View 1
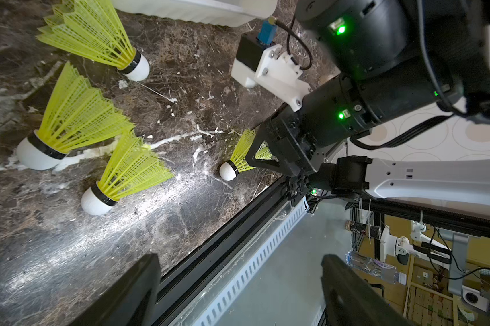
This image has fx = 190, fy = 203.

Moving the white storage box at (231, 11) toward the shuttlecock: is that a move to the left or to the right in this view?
left

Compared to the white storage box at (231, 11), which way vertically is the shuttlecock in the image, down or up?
down

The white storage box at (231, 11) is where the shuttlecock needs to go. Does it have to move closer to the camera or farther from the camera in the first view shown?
farther

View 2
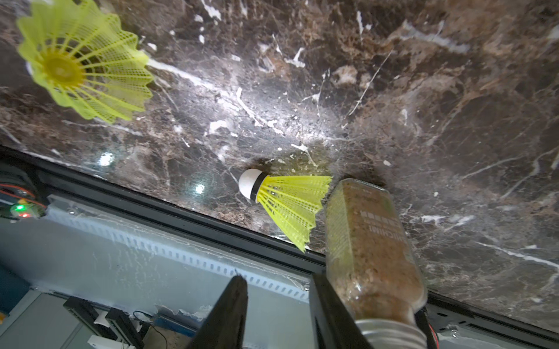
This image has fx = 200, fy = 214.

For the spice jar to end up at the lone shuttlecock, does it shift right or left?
left

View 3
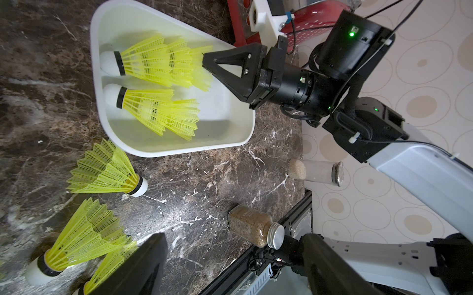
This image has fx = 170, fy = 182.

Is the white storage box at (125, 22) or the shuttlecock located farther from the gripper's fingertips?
white storage box

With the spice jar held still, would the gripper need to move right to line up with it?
yep

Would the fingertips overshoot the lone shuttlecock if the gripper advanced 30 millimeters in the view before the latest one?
nope

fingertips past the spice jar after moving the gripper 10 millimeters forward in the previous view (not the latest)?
nope

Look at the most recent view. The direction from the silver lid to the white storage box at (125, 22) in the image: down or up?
up

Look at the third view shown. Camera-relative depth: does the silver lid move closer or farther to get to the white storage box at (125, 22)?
closer

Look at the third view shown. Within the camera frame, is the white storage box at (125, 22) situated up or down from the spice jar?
up

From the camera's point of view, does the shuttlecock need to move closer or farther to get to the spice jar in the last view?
farther

